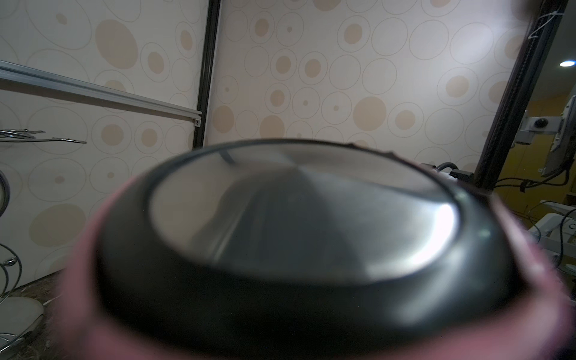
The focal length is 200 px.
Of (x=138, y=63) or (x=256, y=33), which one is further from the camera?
(x=256, y=33)

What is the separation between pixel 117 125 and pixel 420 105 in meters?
0.908

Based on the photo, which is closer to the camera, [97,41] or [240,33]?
[97,41]

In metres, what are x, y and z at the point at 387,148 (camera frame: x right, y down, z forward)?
(0.339, -0.097, 0.670)

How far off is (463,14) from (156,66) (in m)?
0.919

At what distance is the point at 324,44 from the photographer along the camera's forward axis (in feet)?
2.242

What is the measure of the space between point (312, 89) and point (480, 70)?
19.07 inches

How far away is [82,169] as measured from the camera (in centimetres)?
52.4

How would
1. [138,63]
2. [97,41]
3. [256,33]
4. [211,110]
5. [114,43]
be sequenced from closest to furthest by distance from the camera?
[97,41]
[114,43]
[138,63]
[256,33]
[211,110]

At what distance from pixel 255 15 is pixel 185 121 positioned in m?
0.455

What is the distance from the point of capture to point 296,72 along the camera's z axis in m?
0.724

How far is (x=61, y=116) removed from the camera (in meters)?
0.461

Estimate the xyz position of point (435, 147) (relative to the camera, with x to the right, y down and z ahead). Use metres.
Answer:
(0.471, -0.097, 0.630)

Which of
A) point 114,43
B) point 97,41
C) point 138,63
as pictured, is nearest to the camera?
point 97,41

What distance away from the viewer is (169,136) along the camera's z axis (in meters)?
0.747

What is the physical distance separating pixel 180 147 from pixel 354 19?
2.482 ft

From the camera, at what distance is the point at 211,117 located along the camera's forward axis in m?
0.856

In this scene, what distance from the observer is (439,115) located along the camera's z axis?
616 mm

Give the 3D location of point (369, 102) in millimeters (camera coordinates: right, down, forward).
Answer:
(280, -241, 667)

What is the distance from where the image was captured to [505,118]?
1.807 ft

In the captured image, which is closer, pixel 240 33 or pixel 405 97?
pixel 405 97

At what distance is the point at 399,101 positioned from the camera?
64.2 centimetres

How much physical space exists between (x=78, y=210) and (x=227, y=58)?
0.672 meters
